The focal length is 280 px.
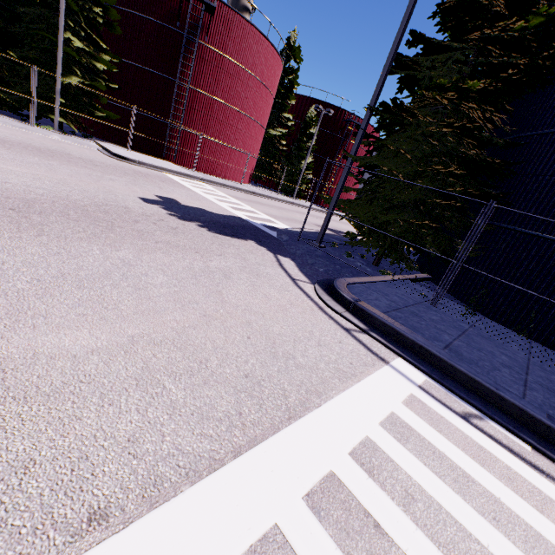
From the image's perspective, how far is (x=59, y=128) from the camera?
777 inches

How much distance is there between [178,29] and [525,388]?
28.1 meters

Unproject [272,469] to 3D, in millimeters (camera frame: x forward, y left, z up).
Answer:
(2283, 39, -1580)

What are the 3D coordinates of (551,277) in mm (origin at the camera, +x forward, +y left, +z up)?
(8031, -7918, -13)

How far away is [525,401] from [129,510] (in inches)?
210

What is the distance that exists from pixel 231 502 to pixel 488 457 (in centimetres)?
314

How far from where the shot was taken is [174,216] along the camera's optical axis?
8.63 metres

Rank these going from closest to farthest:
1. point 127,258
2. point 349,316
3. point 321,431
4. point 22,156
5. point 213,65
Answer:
point 321,431, point 127,258, point 349,316, point 22,156, point 213,65

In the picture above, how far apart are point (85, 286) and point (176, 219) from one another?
16.3 ft

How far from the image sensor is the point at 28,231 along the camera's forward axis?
4.66m

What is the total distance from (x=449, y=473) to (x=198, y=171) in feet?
87.8

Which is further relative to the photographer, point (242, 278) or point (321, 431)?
point (242, 278)

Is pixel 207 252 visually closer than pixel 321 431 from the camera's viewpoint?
No

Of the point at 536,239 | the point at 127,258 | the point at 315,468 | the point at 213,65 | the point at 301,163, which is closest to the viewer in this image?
the point at 315,468

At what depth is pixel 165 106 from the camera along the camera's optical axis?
22.2m

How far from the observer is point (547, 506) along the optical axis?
113 inches

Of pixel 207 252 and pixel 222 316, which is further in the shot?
pixel 207 252

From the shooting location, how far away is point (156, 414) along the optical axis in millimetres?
2396

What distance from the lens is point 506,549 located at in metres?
2.31

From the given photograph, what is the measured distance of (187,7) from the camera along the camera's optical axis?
20.1 metres

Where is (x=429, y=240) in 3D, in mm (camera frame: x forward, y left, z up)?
(9062, -4970, 1204)

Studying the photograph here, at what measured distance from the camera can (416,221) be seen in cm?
813

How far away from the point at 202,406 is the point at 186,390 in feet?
0.79
